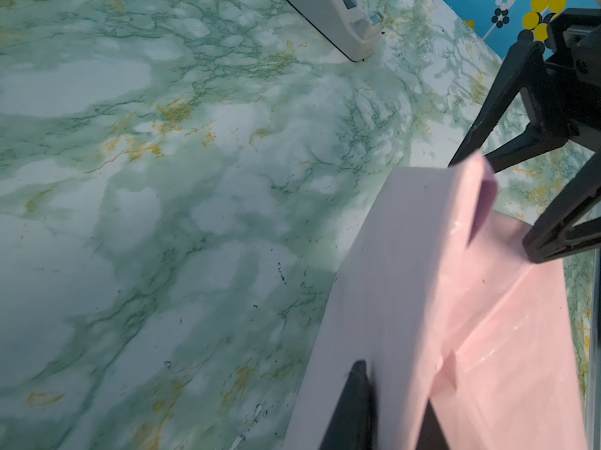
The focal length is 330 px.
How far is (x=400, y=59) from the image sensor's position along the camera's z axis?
390 mm

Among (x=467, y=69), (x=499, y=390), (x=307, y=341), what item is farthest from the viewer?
(x=467, y=69)

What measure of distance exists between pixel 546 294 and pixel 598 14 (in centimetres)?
12.6

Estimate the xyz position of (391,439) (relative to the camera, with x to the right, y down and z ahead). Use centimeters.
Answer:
(1.9, 4.1, 6.9)

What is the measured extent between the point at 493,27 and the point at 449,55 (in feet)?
0.638

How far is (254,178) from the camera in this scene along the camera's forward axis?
260 millimetres

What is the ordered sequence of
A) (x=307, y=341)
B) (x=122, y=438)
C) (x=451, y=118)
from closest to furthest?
(x=122, y=438)
(x=307, y=341)
(x=451, y=118)

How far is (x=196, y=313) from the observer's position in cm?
21.4

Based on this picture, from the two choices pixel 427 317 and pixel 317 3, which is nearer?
pixel 427 317

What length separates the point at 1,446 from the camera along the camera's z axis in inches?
6.99

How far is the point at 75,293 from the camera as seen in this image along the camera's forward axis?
0.670 ft

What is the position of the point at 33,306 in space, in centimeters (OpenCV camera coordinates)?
(-12.2, 3.4, 19.8)

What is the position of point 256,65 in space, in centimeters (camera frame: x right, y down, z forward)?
(-3.7, -13.7, 30.7)

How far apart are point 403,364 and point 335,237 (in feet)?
0.610

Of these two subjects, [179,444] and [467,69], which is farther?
[467,69]

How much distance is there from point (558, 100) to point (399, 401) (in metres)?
0.176

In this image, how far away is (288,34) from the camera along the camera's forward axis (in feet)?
1.113

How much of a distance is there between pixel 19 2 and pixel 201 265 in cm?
21.1

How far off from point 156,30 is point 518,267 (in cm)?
31.0

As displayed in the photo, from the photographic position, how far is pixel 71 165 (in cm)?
22.9

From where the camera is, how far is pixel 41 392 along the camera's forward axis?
18.6cm

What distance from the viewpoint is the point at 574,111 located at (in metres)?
0.151

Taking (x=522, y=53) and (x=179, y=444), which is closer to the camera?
(x=522, y=53)
